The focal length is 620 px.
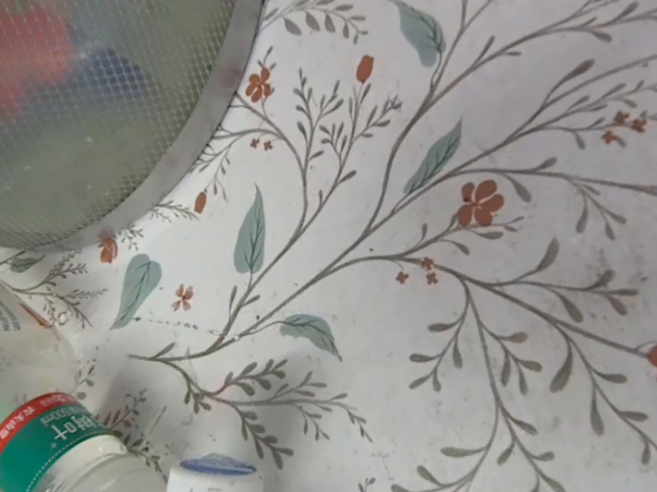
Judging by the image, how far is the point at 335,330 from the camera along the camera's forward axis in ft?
0.73

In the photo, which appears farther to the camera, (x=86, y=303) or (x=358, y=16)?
(x=86, y=303)

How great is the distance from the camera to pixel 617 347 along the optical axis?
0.584 feet

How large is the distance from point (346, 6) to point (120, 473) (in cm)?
18.3

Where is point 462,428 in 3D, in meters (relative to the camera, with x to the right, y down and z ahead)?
(0.043, 0.055, 0.194)

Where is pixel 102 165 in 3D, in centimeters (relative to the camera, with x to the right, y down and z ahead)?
(-8.5, -2.8, 23.9)

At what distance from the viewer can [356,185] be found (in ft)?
0.75

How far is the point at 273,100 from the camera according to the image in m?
0.26

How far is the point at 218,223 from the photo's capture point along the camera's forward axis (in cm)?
25.6

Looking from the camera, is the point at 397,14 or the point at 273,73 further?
the point at 273,73

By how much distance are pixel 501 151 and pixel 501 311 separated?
0.164ft

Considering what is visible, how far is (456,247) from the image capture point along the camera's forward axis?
0.679ft

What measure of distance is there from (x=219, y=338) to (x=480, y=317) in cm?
10.4

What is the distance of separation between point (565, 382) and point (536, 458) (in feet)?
0.08

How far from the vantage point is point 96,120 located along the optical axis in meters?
0.22

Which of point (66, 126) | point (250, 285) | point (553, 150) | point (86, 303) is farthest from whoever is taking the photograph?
point (86, 303)

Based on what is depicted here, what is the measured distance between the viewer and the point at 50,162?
0.23 meters

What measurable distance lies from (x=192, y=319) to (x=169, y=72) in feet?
0.30

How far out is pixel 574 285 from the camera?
0.19 m

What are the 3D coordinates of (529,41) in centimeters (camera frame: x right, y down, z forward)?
(6.8, -6.4, 20.9)

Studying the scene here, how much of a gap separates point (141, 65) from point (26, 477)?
140 mm

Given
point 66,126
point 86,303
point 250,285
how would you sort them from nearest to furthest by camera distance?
point 66,126, point 250,285, point 86,303
